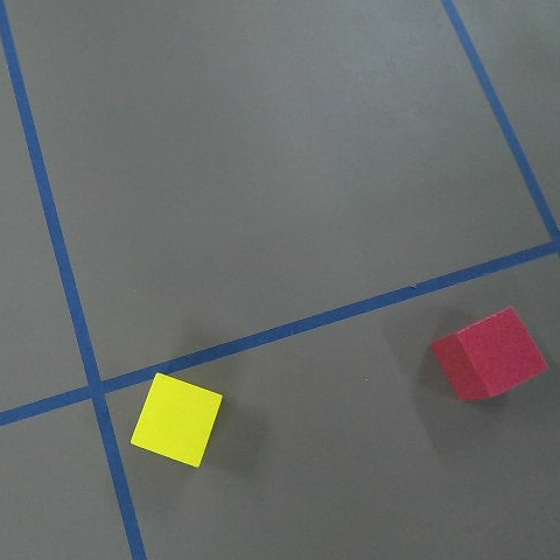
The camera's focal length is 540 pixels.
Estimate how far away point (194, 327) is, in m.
0.44
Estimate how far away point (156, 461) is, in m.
0.42
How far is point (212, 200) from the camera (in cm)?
46.4
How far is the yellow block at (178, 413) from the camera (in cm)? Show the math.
Physical size ~ 5.1 cm
Opposite edges: (164, 455), (189, 384)
Size in the image = sqrt((189 - 164)**2 + (455 - 384)**2) = 75 px
Depth = focal length * physical size / size in the image = 540 * 5.1 / 75 = 36.7 cm
